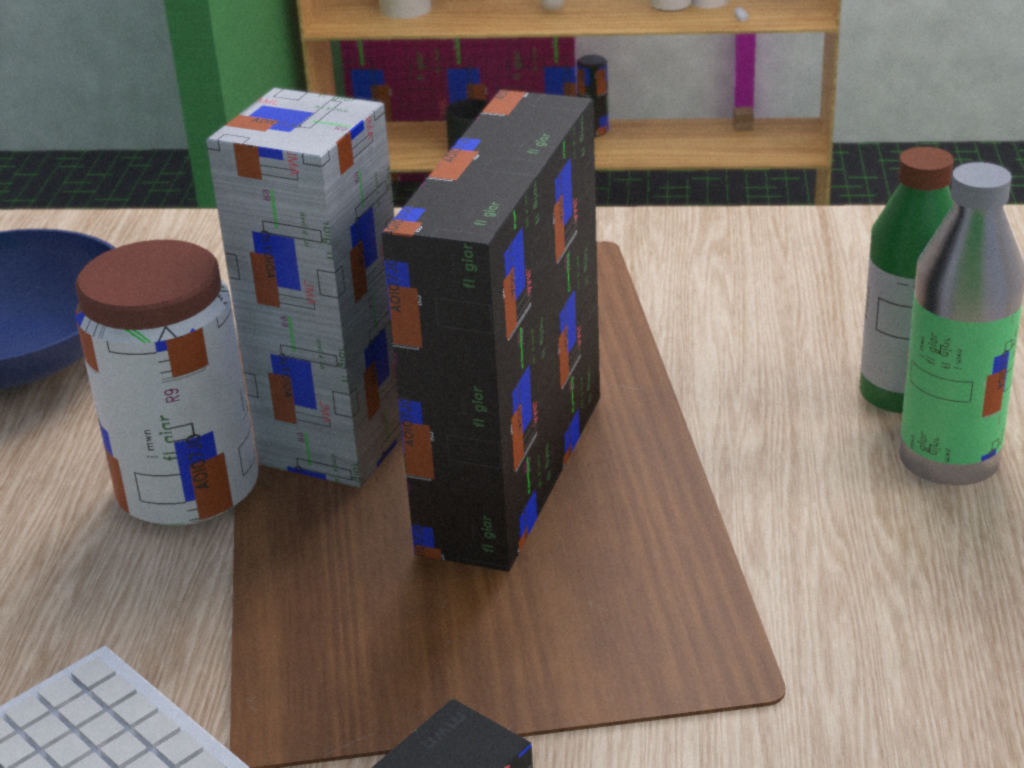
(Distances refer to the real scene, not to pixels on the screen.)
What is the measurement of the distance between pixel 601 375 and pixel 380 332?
0.171 meters

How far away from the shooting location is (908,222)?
0.973 m

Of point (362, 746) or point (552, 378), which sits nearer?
point (362, 746)

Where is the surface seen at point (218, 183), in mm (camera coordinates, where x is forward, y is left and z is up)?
(912, 158, 108)

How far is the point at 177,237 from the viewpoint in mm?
1273

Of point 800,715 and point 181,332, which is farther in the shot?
point 181,332

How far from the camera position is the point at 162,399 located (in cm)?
91.6

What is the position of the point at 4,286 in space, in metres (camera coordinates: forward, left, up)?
(1.190, 0.358, 0.069)

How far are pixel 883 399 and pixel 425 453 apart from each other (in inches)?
12.16

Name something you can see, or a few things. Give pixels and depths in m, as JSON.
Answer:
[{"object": "jar", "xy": [166, 380], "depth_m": 0.910}, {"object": "box", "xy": [311, 279], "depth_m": 0.921}]

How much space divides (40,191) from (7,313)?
232.0 centimetres

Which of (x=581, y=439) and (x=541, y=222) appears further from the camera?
(x=581, y=439)

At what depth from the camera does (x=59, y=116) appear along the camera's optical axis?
3.514 meters

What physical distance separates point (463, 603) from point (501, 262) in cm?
19.1

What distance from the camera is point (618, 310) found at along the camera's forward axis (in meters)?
1.147

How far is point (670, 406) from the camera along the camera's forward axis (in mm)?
1047

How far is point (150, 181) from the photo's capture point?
3.410 metres

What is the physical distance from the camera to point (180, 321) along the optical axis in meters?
0.901
